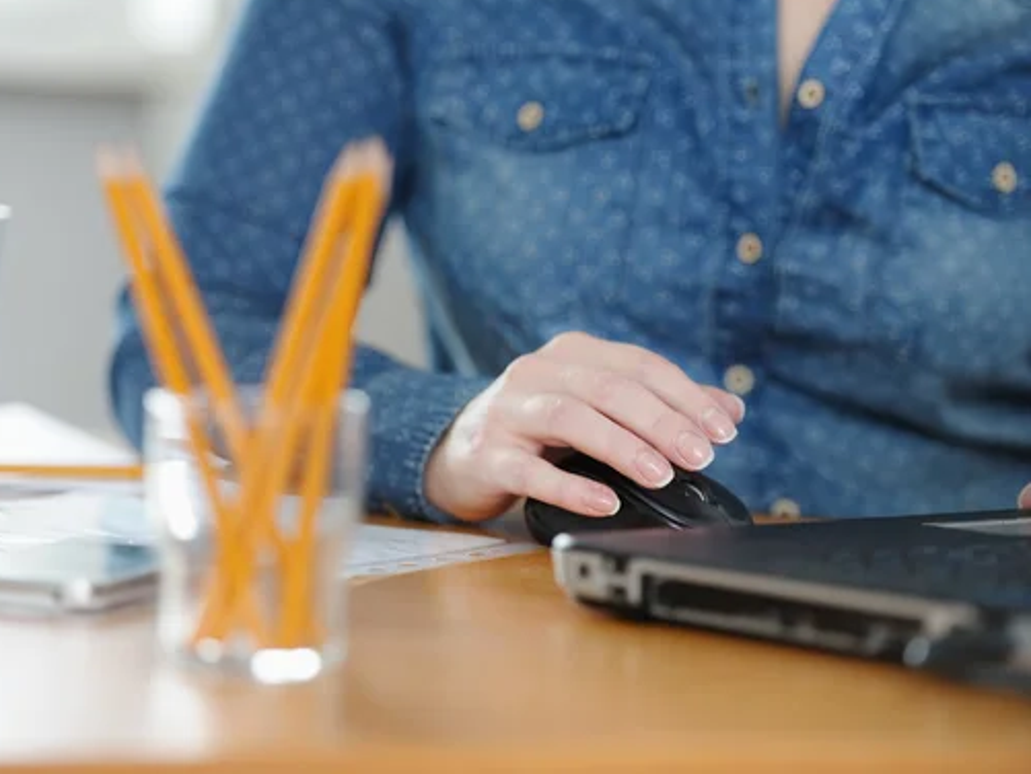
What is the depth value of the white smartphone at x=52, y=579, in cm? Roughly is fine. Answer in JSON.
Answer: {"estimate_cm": 104}
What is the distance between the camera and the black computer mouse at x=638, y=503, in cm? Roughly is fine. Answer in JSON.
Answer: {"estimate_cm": 118}
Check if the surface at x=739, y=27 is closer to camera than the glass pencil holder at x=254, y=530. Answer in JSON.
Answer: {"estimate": false}
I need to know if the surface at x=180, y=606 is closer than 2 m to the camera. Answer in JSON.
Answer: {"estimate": true}
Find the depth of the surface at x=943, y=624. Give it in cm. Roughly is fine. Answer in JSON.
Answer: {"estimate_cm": 94}
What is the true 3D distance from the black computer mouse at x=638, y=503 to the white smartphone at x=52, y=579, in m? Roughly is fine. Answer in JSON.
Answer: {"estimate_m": 0.26}
